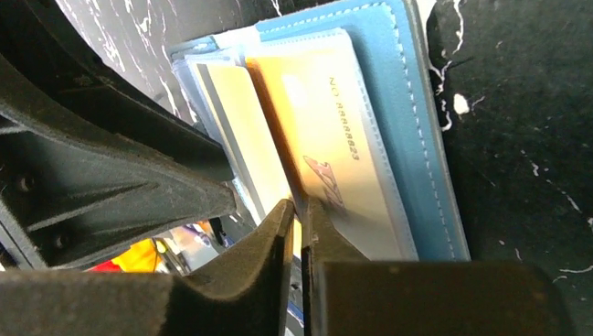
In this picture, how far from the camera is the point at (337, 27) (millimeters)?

roughly 97 millimeters

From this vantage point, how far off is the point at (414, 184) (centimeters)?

roughly 10.3 centimeters

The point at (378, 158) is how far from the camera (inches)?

roughly 4.1 inches

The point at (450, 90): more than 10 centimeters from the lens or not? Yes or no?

no

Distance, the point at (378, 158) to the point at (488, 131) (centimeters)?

roughly 3.0 centimeters

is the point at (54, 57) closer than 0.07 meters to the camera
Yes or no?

no

